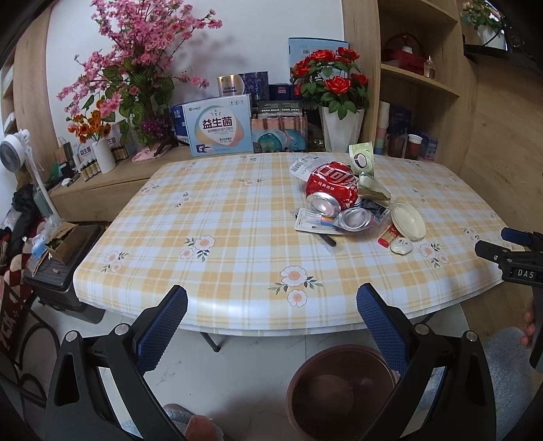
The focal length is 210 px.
Input: Is the brown trash bin near <339, 390> nearer than 20 cm to the camera or not? (Y/N)
Output: N
Input: Find the distance between the cream round lid near <407, 220> and the camera.
Output: roughly 37.5 cm
Input: What depth would a depth sensor at the camera report for the pale green cup near <361, 159>?
Output: roughly 40.3 cm
Input: Checking: how far is the checked tablecloth near <221, 210> from my camera right now?
Output: roughly 44.5 cm
Input: Ranking the spot at pixel <366, 154> and the flattened silver can near <355, 218> by distance from the camera, which comes out farther?
Output: the spot at pixel <366, 154>
